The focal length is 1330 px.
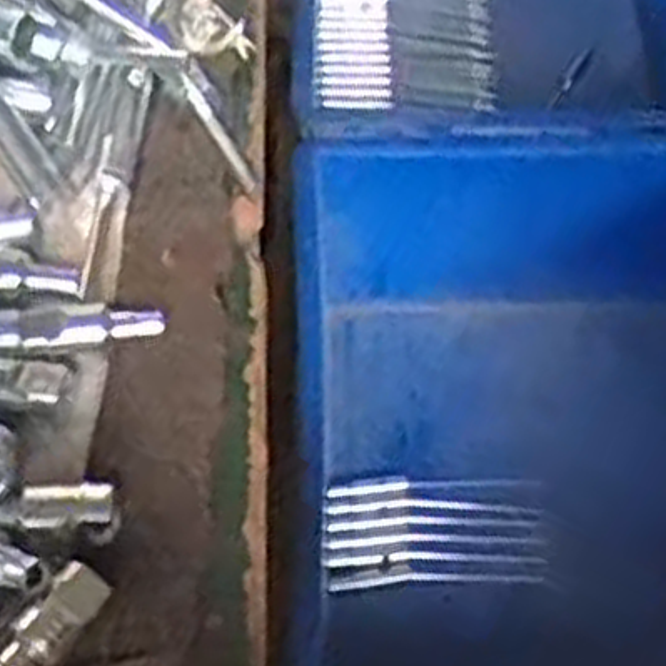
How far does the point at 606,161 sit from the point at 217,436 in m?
0.429

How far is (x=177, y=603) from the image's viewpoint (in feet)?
1.444

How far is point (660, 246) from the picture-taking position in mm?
855

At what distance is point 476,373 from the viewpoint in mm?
894

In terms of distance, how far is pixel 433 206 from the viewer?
857 mm

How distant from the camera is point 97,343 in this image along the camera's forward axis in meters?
0.492

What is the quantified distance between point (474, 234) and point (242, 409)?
40.8 cm

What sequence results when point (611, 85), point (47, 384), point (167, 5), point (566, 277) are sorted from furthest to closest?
point (611, 85), point (566, 277), point (167, 5), point (47, 384)

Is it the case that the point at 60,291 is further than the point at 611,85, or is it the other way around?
the point at 611,85

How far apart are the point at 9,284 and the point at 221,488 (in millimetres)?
117

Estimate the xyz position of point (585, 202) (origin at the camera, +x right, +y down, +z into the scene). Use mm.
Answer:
(159, -81, 849)

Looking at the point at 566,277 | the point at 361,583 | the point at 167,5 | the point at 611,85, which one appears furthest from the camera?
the point at 611,85

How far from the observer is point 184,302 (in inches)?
20.20

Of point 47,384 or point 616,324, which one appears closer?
point 47,384

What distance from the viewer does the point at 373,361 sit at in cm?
88.7

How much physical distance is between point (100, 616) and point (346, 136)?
0.458 metres

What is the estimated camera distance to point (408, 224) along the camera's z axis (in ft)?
2.840

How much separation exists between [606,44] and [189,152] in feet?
2.211

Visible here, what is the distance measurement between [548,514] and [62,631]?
0.459 meters

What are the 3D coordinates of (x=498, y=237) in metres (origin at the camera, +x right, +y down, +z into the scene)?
(0.107, -0.060, 0.868)

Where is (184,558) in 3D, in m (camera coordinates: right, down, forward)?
(-0.051, 0.077, 0.450)

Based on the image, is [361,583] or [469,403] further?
[469,403]

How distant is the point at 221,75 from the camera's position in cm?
59.0
